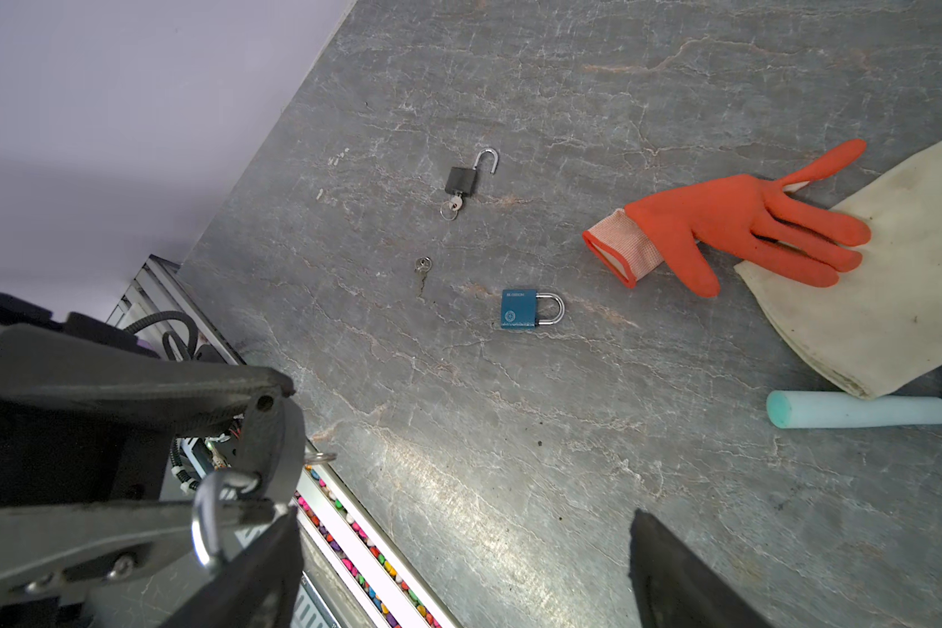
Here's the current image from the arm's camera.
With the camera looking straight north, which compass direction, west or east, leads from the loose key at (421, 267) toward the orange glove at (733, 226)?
East
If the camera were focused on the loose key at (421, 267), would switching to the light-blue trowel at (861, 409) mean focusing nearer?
Yes
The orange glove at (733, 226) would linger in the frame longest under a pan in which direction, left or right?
Right
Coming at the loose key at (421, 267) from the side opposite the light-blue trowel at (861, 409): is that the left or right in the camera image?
Left
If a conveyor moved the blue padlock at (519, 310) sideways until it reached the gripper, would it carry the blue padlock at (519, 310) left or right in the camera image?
Left
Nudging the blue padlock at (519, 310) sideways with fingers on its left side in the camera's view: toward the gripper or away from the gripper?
Away from the gripper
